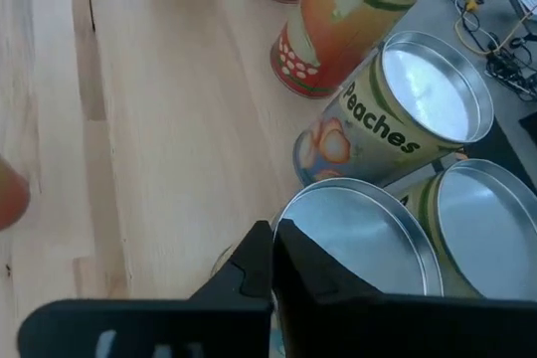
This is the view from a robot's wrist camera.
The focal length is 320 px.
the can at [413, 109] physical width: 5.8 centimeters
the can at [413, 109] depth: 15.0 centimeters
